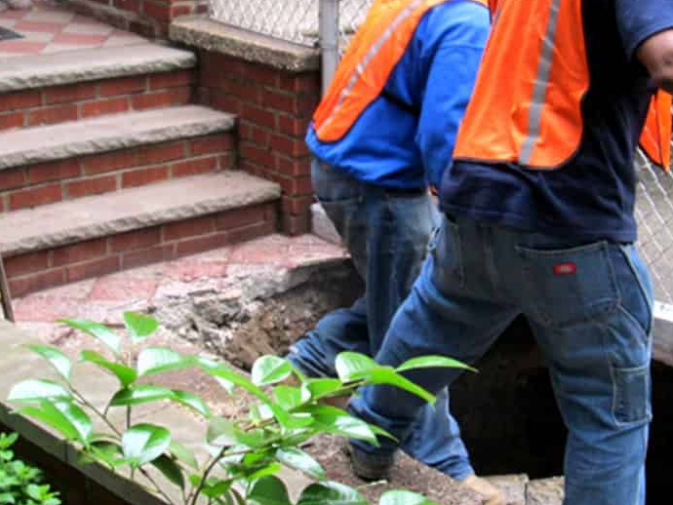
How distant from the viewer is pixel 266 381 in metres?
1.65

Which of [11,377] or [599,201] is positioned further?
[11,377]

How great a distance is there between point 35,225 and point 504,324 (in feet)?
7.88

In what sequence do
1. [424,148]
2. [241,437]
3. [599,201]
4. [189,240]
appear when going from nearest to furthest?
1. [241,437]
2. [599,201]
3. [424,148]
4. [189,240]

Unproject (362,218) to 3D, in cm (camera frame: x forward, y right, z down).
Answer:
(431, 8, -10)

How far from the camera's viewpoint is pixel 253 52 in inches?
238

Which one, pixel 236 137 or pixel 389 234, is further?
pixel 236 137

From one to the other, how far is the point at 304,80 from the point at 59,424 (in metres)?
4.46

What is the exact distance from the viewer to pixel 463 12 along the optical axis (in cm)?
384

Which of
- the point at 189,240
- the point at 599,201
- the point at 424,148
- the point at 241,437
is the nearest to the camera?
the point at 241,437

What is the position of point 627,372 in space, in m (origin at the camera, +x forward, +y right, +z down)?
(3.27, 0.69, 0.29)

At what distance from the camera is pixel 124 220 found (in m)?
5.61

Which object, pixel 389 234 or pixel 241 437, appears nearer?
pixel 241 437

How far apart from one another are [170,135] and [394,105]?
2.12m

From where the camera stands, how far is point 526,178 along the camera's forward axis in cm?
317

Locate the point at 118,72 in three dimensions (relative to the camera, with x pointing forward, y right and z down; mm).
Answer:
(6114, -950, -787)

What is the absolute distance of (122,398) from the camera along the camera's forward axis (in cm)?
153

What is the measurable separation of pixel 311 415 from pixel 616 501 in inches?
77.3

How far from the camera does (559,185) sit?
315 centimetres

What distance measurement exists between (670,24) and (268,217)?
3447 mm

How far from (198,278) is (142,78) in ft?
3.67

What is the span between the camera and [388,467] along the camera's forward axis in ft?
13.5

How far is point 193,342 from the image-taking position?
5251 mm
